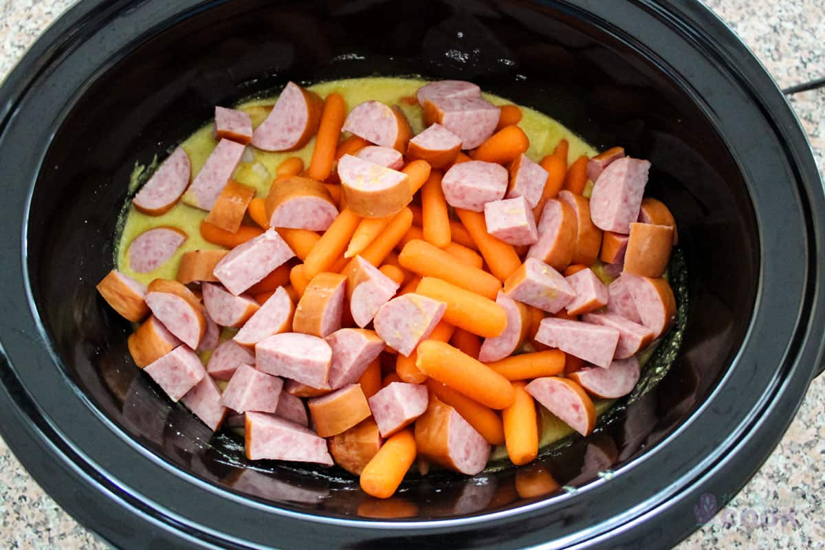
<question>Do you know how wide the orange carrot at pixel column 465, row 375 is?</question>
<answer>0.6 inches</answer>
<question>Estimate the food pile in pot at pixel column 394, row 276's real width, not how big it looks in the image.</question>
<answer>10.4 inches</answer>
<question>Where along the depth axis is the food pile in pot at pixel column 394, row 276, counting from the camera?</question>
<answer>23.0 inches</answer>
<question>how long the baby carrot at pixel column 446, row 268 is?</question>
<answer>1.9 inches</answer>
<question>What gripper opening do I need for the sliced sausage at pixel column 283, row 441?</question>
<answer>0.7 inches</answer>
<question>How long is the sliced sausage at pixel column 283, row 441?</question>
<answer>1.6 inches</answer>
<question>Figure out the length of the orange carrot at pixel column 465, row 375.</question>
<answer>1.9 inches</answer>
